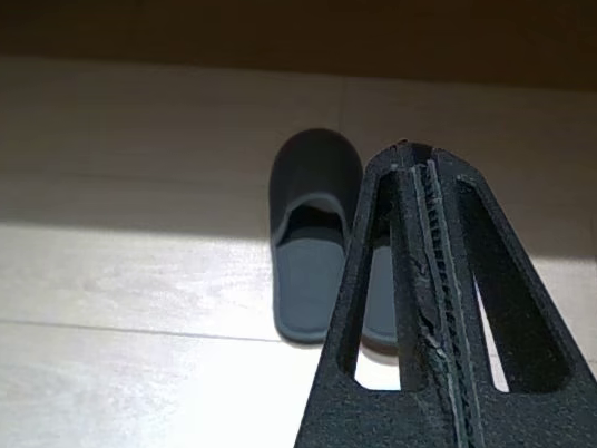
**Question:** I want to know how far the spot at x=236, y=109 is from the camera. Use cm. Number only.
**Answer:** 94.4

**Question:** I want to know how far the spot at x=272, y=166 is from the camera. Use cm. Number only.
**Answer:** 89.1

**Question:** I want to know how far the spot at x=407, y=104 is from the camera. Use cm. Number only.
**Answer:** 93.4

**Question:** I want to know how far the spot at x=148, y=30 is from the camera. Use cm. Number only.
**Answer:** 103.0

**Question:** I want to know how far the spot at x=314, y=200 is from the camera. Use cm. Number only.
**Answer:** 78.1

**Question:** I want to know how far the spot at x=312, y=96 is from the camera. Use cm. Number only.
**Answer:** 94.9

